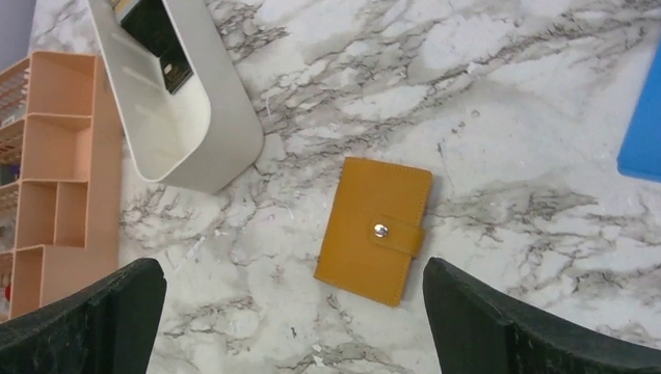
the spot at pixel [407, 125] depth (centimeters):
37
the long white tray at pixel [218, 115] z-depth (centimeters):
38
the spot at pixel [322, 273] depth estimate (centimeters):
36
point-to-point distance the long white tray at pixel [218, 115]–the spot at pixel [372, 267] (centimeters):
18
